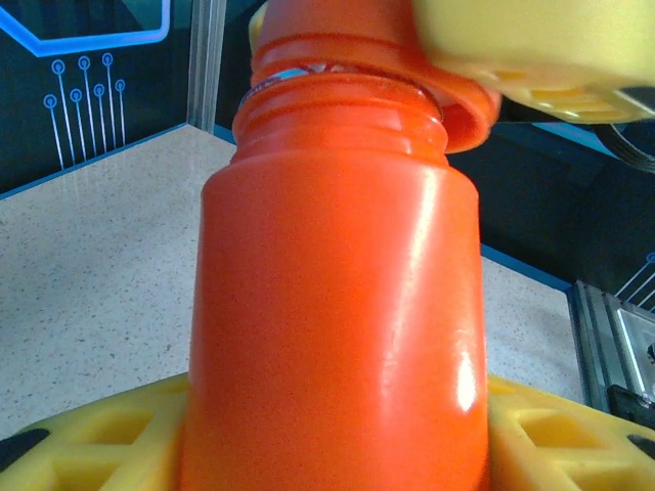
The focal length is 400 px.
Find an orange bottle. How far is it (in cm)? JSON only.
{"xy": [338, 375], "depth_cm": 5.1}
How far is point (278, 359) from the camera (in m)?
0.05
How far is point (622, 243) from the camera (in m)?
0.59
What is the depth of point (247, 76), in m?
0.69
